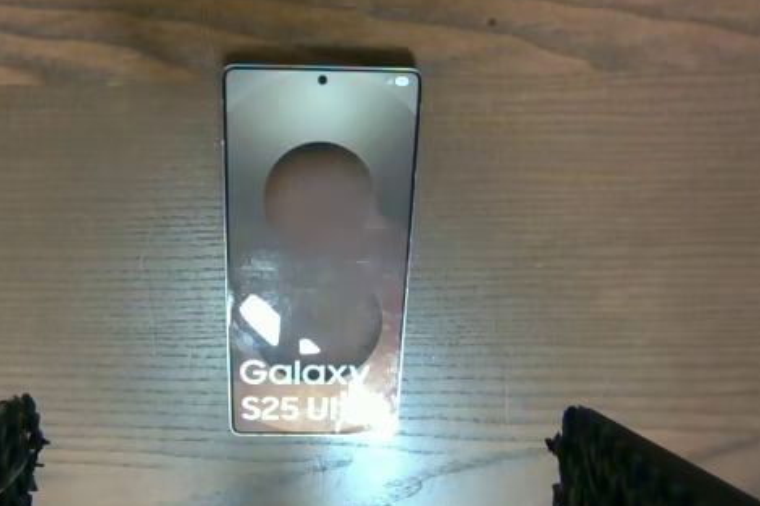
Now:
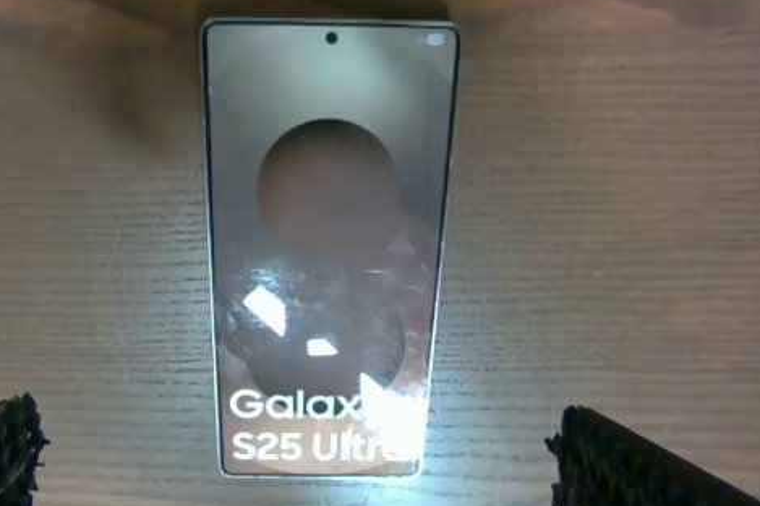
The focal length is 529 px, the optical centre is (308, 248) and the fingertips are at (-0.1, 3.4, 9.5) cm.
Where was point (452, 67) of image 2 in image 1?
[416, 102]
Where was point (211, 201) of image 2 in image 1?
[227, 207]
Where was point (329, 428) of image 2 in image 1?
[321, 393]
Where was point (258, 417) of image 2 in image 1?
[262, 383]
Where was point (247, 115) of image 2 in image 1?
[256, 139]
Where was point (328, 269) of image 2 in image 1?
[320, 261]
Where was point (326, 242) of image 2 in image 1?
[318, 239]
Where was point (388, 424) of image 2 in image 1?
[369, 389]
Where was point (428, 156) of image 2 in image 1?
[398, 171]
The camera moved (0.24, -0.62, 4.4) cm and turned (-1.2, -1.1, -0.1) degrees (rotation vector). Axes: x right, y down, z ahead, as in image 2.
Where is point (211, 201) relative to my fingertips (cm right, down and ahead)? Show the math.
Same point in image 1: (227, 207)
Lens distortion: small
Corrected for the turn = (227, 207) rotated by (1.2, 1.1, 0.1) degrees = (237, 196)
Shift in x = 237 - 211 = 26 px
Pixels from centre = 237 - 308 = -71 px
Depth = (focal length · move right - pixels from centre · move ahead) / shift = (529 · 0.24 - (-71) · 4.4) / 26 = (126.96 - (-312.4)) / 26 = 439.36 / 26 = 16.9 cm
Right of the camera = (x - centre x) · depth / focal length = (211 - 308) · 16.9 / 529 = -3.1 cm
Down from the camera = (y - centre y) · depth / focal length = (201 - 248) · 16.9 / 529 = -1.5 cm
From the fingertips = (right, down, depth) - fingertips = (-3.1, -1.5, 16.9) - (-0.1, 3.4, 9.5) = (-3.0, -4.9, 7.4) cm
Is that point where the fingertips would close? no
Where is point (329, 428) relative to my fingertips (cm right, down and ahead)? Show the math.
Same point in image 1: (321, 393)
Lens distortion: small
Corrected for the turn = (321, 393) rotated by (1.2, 1.1, 0.1) degrees = (331, 381)
Shift in y = 381 - 428 = -47 px
Pixels from centre = 381 - 248 = 133 px
Depth = (focal length · move down - pixels from centre · move ahead) / shift = (529 · (-0.62) - 133 · 4.4) / (-47) = (-327.98 - 585.2) / (-47) = -913.18 / (-47) = 19.4 cm
Right of the camera = (x - centre x) · depth / focal length = (329 - 308) · 19.4 / 529 = 0.8 cm
Down from the camera = (y - centre y) · depth / focal length = (428 - 248) · 19.4 / 529 = 6.6 cm
From the fingertips = (right, down, depth) - fingertips = (0.8, 6.6, 19.4) - (-0.1, 3.4, 9.5) = (0.9, 3.2, 9.9) cm
Is that point where the fingertips would close? no
